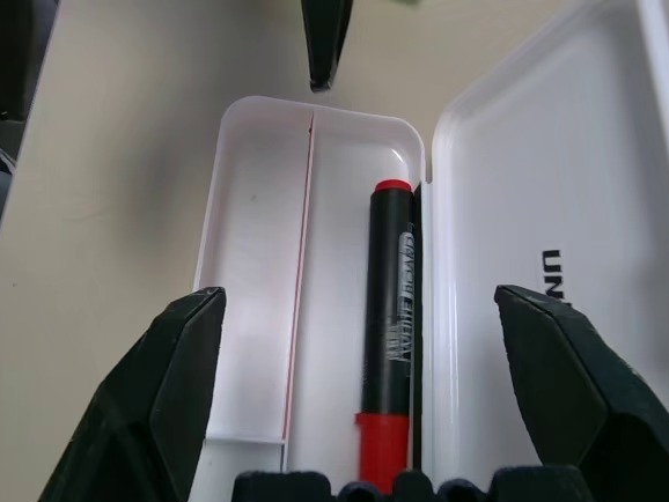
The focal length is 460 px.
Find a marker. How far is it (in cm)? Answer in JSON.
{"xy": [388, 336], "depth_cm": 16.4}
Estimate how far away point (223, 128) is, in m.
0.187
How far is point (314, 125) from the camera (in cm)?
19.7
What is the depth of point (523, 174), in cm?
15.2
